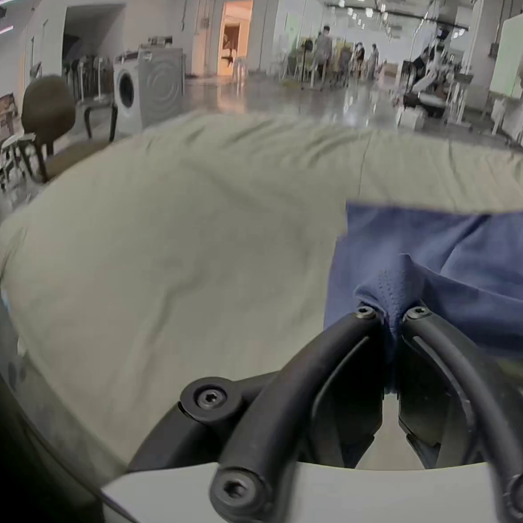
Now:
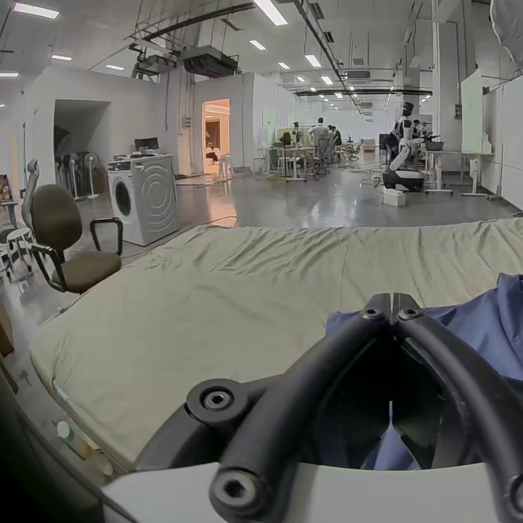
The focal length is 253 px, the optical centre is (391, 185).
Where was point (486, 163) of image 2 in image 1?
[512, 108]
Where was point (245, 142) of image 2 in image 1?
[264, 46]
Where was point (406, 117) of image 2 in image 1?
[439, 41]
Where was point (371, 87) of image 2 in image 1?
[404, 10]
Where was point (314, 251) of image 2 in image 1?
[329, 141]
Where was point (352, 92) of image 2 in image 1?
[384, 12]
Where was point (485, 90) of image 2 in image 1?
out of view
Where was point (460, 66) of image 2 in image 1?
[505, 7]
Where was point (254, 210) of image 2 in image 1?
[264, 112]
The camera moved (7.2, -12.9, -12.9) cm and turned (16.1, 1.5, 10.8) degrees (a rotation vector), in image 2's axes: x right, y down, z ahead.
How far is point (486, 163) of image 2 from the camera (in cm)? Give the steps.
Match in image 1: (512, 108)
Lens distortion: too large to triangulate
Estimated depth ≈ 426.7 cm
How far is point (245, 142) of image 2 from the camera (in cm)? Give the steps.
Match in image 1: (264, 46)
Lens distortion: too large to triangulate
Estimated depth ≈ 640.5 cm
